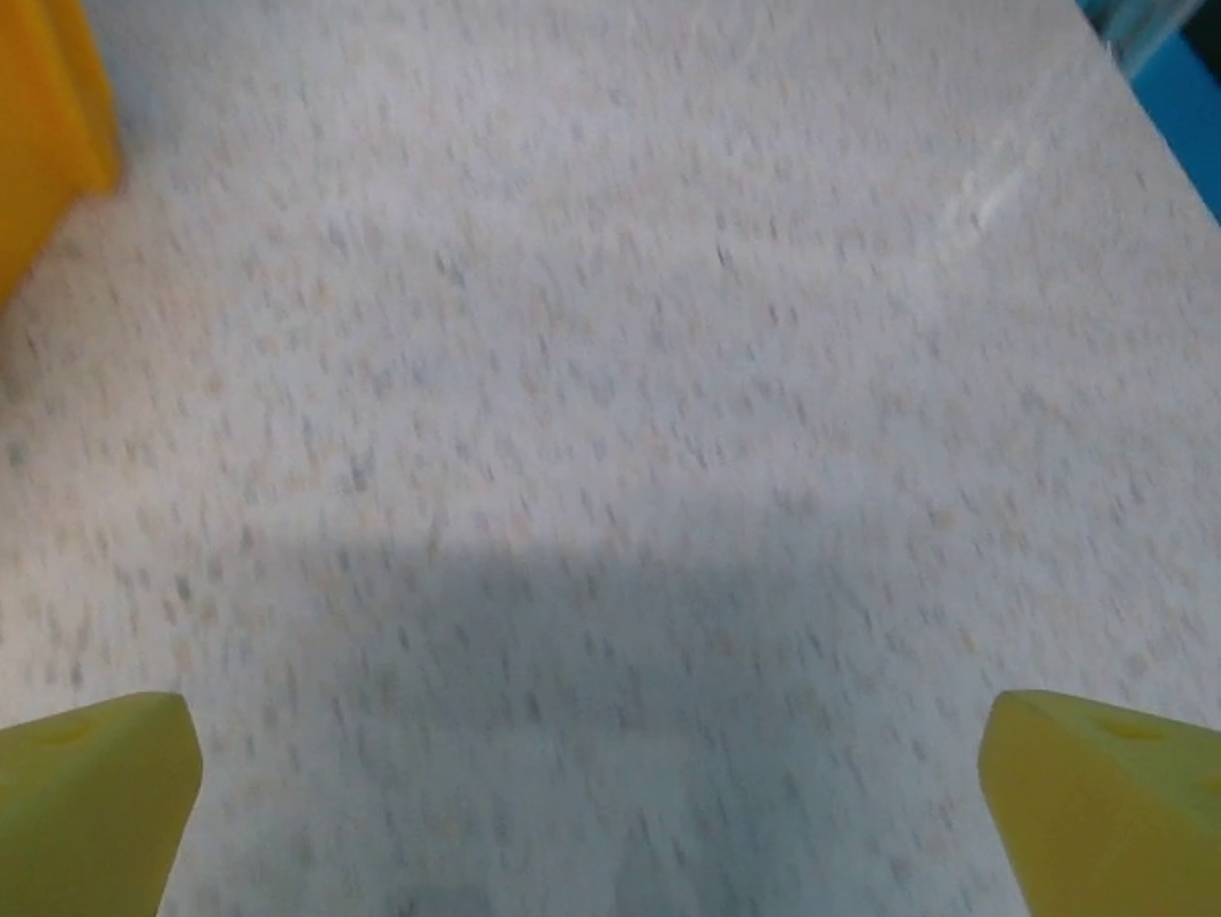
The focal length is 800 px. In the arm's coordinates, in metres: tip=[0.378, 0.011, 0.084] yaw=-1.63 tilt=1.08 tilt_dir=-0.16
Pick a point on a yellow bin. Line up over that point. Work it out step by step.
Yellow bin: at (19, 126)
Where the gripper would land: (514, 832)
Gap right in the picture ~ -0.126 m
Gap up in the picture ~ 0.138 m
Picture right, in the arm's axes = (cos(yaw), sin(yaw)) = (cos(-1.63), sin(-1.63)) = (-0.059, -0.998)
Picture up, in the arm's axes = (-sin(yaw), cos(yaw)) = (0.998, -0.059)
Move = gap right * picture right + gap up * picture up = -0.126 * (-0.059, -0.998) + 0.138 * (0.998, -0.059) = (0.145, 0.118) m
New position = tip + move = (0.378, 0.011) + (0.145, 0.118) = (0.523, 0.129) m
Distance to move = sqrt(0.145**2 + 0.118**2) = 0.187 m
Lined up already (within 0.02 m)? 0.187 >= 0.02, so no
